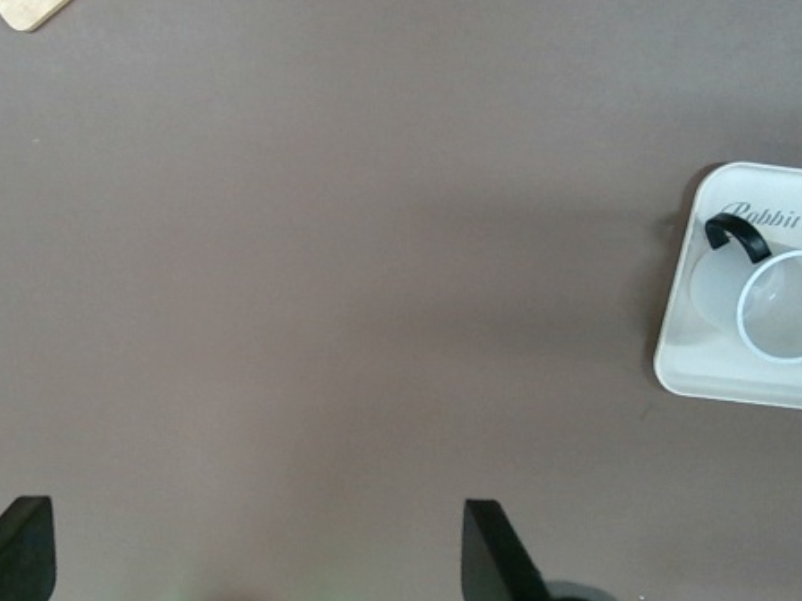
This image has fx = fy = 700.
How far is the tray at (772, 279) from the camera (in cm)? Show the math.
True size ≈ 22.0 cm
Edge pixels: (759, 402), (785, 169)
Size in the image = √((785 - 759)² + (402 - 169)²) = 234 px
Depth = focal length × true size / size in the image = 700 × 22.0 / 234 = 65.8 cm
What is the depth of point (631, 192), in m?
0.620
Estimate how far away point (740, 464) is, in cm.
68.1
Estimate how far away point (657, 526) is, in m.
0.699
